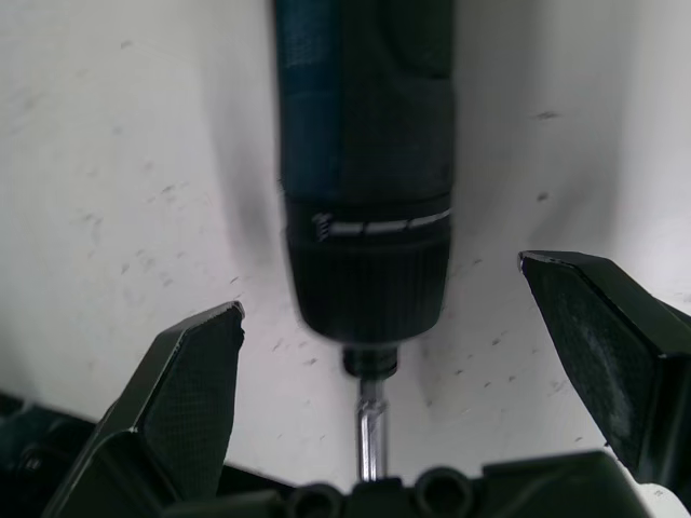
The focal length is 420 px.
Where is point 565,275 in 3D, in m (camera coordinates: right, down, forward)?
(0.045, 0.004, 0.085)

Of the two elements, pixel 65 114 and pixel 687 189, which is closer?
pixel 687 189

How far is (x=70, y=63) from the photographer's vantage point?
138mm

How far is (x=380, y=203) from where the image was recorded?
0.278ft

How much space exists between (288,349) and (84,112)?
107 millimetres

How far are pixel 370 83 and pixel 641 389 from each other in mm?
67

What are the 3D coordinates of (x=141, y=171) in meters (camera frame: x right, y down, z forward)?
(-0.069, -0.029, 0.142)

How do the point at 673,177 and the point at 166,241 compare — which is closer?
the point at 673,177

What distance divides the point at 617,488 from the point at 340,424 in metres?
0.11

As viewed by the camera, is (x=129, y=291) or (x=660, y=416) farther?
(x=129, y=291)

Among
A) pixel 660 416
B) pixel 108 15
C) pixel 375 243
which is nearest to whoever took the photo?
pixel 660 416

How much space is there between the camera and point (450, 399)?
12.6 centimetres

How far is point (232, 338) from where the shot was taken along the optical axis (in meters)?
0.10

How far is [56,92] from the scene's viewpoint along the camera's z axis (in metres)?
0.14

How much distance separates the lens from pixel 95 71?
136 mm

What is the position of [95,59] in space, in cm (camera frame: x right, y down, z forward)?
(-8.1, -6.3, 13.5)

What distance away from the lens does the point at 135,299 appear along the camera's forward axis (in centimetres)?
16.1

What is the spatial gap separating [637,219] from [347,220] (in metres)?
0.07

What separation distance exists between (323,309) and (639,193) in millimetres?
76

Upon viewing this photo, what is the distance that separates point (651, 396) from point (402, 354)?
7.1 centimetres

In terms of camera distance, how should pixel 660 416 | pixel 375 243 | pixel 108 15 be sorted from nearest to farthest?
pixel 660 416 → pixel 375 243 → pixel 108 15

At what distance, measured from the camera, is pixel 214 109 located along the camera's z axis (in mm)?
125

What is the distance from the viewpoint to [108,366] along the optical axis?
0.18 meters
